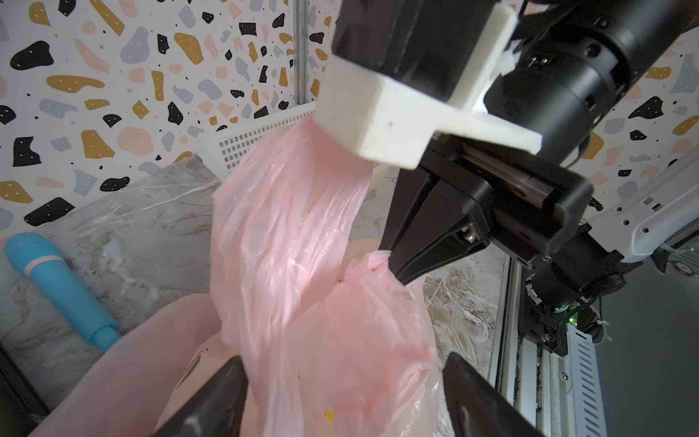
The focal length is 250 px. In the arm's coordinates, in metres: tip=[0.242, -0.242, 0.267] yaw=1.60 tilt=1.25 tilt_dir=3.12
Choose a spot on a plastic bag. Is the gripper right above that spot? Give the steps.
Plastic bag: pixel (287, 216)
Going straight down, the gripper lands: below the picture
Gap right in the picture: about -0.027 m
Gap up in the picture: about 0.037 m
Picture right, in the arm's axes = (cos(yaw), sin(yaw)) = (cos(1.60), sin(1.60)) = (-0.029, 1.000)
Picture up, in the arm's axes = (-sin(yaw), cos(yaw)) = (-1.000, -0.029)
Move = gap right * picture right + gap up * picture up = -0.027 * (-0.029, 1.000) + 0.037 * (-1.000, -0.029) = (-0.036, -0.028) m
Target = tip + move = (0.242, -0.242) + (-0.036, -0.028) = (0.206, -0.270) m
Distance to move = sqrt((-0.036)^2 + (-0.028)^2) = 0.046 m
Lined up (within 0.02 m)? 0.046 >= 0.02, so no
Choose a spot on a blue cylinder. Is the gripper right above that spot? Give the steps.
Blue cylinder: pixel (98, 333)
Going straight down, the gripper lands: below the picture
Gap right in the picture: about -0.267 m
Gap up in the picture: about 0.092 m
Picture right, in the arm's axes = (cos(yaw), sin(yaw)) = (cos(1.60), sin(1.60)) = (-0.029, 1.000)
Picture up, in the arm's axes = (-sin(yaw), cos(yaw)) = (-1.000, -0.029)
Move = gap right * picture right + gap up * picture up = -0.267 * (-0.029, 1.000) + 0.092 * (-1.000, -0.029) = (-0.084, -0.270) m
Target = tip + move = (0.242, -0.242) + (-0.084, -0.270) = (0.158, -0.512) m
Distance to move = sqrt((-0.084)^2 + (-0.270)^2) = 0.283 m
Lined up (within 0.02 m)? 0.283 >= 0.02, so no
